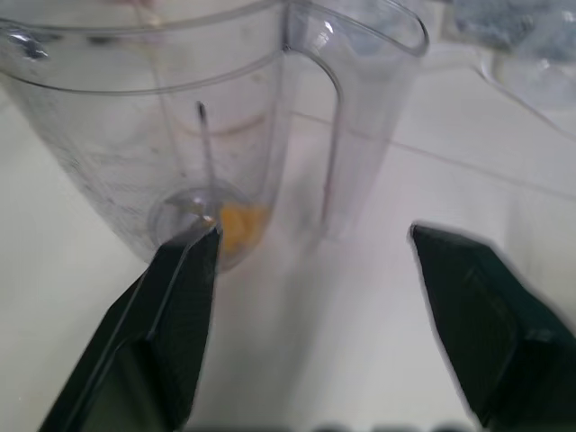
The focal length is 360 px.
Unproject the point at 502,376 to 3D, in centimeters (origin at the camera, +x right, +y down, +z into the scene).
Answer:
(3.9, 2.9, 6.3)

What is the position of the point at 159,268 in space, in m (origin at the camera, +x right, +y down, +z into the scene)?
(-0.024, 0.010, 0.068)

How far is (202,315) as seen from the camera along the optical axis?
7.9 centimetres

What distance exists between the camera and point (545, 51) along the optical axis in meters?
0.411

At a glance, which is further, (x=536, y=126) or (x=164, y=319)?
(x=536, y=126)

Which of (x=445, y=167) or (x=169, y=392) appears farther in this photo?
(x=445, y=167)

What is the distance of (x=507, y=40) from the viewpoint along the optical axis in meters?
0.432

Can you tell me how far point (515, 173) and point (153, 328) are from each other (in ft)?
1.199

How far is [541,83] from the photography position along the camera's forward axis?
0.409 m

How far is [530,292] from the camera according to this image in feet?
0.207

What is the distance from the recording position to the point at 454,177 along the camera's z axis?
318mm

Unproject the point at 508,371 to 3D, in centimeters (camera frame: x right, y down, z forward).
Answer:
(3.9, 2.7, 6.2)

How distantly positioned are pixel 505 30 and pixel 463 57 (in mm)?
53

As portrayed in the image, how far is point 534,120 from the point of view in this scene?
0.380 metres

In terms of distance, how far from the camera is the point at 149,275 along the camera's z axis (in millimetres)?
67

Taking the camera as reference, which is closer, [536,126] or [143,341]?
[143,341]

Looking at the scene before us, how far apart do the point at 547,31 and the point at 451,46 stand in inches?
4.11

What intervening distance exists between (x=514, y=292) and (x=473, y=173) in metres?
0.299

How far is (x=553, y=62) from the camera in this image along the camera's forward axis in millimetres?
414

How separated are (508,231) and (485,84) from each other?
0.734ft

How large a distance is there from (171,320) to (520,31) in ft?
1.713
